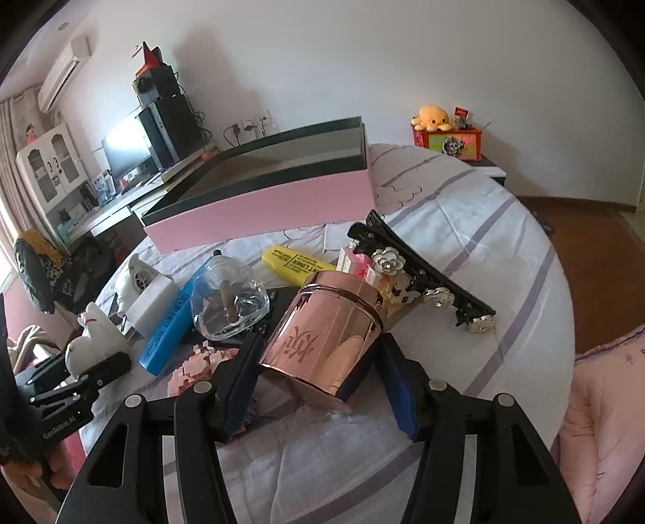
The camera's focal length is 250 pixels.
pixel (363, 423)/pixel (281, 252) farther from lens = pixel (281, 252)
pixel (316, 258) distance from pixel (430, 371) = 119 millimeters
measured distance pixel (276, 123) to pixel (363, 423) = 1393 millimeters
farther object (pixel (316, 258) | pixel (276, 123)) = pixel (276, 123)
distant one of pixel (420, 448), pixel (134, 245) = pixel (134, 245)
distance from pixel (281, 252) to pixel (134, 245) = 2505 millimeters
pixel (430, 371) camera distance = 104 millimeters
